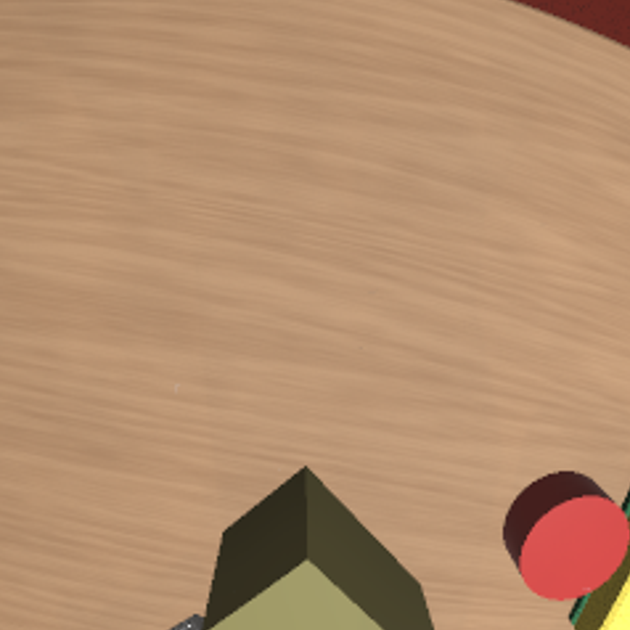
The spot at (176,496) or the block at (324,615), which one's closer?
The block at (324,615)
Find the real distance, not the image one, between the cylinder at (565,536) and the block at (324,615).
92 millimetres
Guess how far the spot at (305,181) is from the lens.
182 millimetres
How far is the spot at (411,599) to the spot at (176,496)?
89 millimetres
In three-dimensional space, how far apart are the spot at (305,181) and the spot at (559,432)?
121 millimetres
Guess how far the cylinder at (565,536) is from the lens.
182 millimetres
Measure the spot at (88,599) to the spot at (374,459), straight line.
126 millimetres
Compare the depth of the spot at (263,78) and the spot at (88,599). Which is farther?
The spot at (88,599)
